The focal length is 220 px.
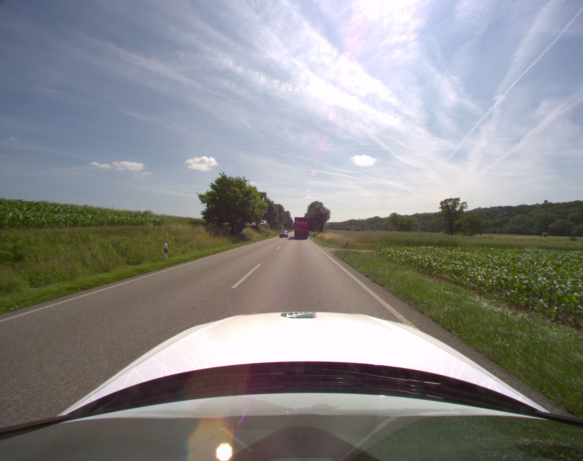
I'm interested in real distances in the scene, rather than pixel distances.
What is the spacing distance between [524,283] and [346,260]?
19.5 feet

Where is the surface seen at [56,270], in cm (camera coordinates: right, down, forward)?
(-798, 135, 728)

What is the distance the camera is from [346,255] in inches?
462

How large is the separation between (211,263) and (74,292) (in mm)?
5208

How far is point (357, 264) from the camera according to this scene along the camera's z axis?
889 cm

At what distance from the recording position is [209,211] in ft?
94.0

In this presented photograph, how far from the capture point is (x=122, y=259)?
34.1 ft

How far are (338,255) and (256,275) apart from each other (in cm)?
647

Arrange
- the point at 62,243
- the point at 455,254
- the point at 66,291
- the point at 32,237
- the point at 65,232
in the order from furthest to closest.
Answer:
the point at 455,254 → the point at 65,232 → the point at 62,243 → the point at 32,237 → the point at 66,291

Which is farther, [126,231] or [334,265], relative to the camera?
[126,231]

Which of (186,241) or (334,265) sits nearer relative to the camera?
(334,265)

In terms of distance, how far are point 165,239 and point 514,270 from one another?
61.6ft

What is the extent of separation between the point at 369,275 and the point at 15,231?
47.6 feet

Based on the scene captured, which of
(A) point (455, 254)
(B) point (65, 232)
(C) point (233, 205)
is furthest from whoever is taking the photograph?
(C) point (233, 205)

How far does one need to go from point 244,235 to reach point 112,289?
32564 millimetres

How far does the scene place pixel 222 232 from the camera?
28961mm

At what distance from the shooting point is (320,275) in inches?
290

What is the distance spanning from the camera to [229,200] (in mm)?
27248

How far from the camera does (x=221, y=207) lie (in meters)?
28.4

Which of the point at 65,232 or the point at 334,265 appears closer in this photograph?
the point at 334,265

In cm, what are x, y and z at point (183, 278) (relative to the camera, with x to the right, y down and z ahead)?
(-367, 160, 715)

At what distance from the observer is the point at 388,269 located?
24.9 ft

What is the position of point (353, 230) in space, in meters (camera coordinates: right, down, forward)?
(9.78, 0.19, 37.10)
